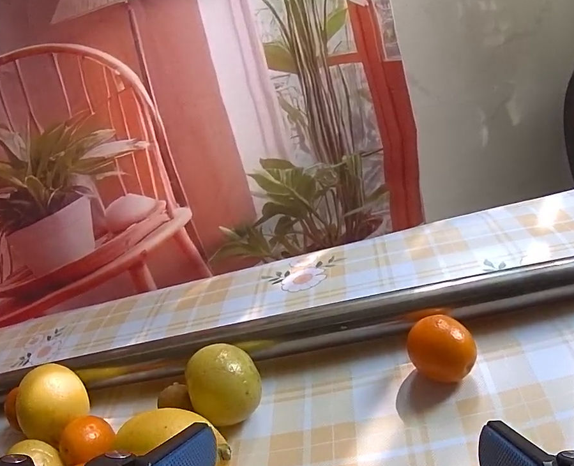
The spot at x=153, y=440: less than 10 cm from camera? (yes/no)
Answer:
no
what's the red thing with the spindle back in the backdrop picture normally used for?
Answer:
it's a chair, so it's for sitting on.
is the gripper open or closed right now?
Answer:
it's open
Where along the depth axis is the lone orange near x=441, y=349, counting from the camera?
Answer:
around 23.9 cm
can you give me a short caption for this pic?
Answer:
fruit on a checked tablecloth by a metal bar
Please tell me the depth of the spot at x=215, y=36 as seen from the camera.
Answer:
around 72.4 cm
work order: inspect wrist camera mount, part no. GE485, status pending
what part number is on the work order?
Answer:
GE485
